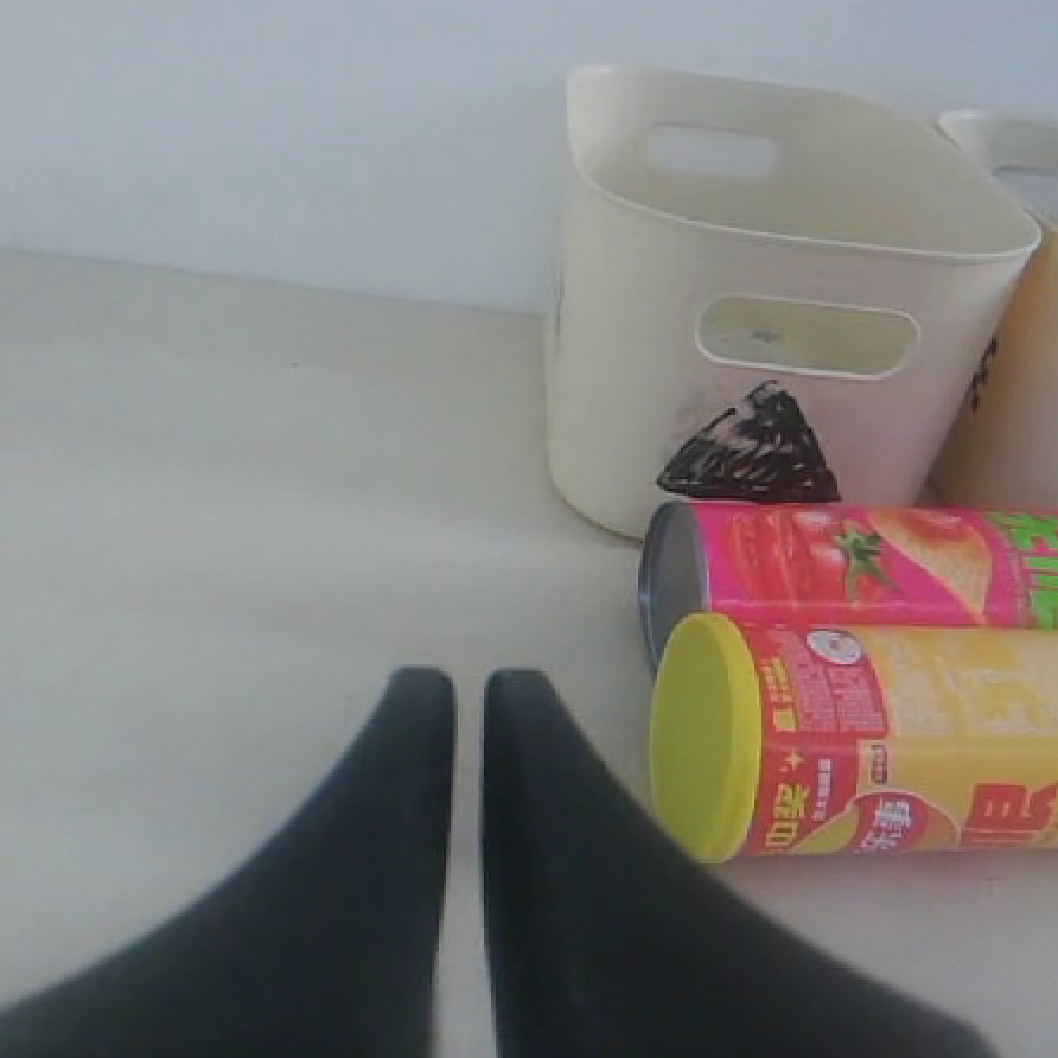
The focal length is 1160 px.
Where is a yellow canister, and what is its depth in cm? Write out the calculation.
Position in the image: (800, 736)
Endpoints: (950, 632), (950, 848)
Apparent size = 848 - 632 = 216 px
Actual size ≈ 5.9 cm
Distance = focal length · actual size / apparent size = 1160 · 5.9 / 216 = 31.7 cm
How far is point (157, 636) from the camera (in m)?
0.397
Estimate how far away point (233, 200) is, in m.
0.638
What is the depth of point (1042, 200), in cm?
62.9
